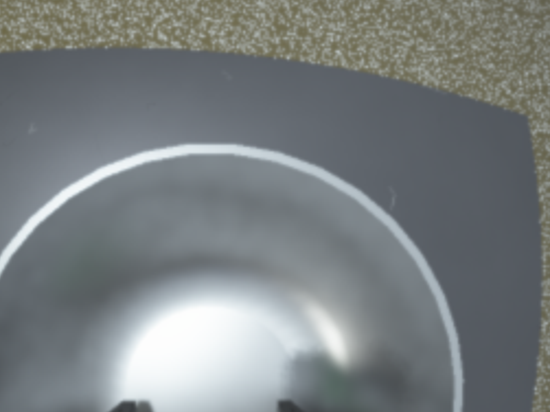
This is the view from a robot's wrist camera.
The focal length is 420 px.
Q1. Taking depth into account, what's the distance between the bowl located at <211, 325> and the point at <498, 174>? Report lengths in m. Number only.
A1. 0.148

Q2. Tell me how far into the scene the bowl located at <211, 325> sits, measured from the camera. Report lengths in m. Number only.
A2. 0.146

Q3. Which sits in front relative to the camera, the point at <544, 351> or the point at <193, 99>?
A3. point at <193, 99>

